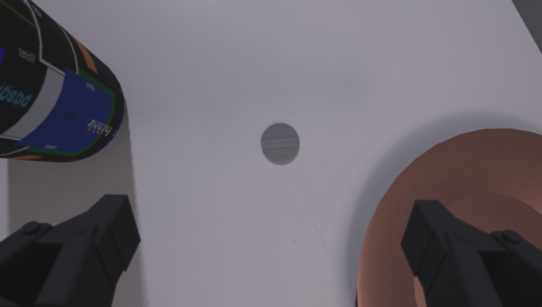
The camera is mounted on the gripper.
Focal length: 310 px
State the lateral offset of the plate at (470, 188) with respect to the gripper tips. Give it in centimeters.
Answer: right by 13 centimeters
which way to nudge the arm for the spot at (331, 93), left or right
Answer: right
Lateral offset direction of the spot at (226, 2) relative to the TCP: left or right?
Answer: left
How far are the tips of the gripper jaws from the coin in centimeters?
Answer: 9 centimeters
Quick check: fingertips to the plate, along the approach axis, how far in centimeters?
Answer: 8 centimeters
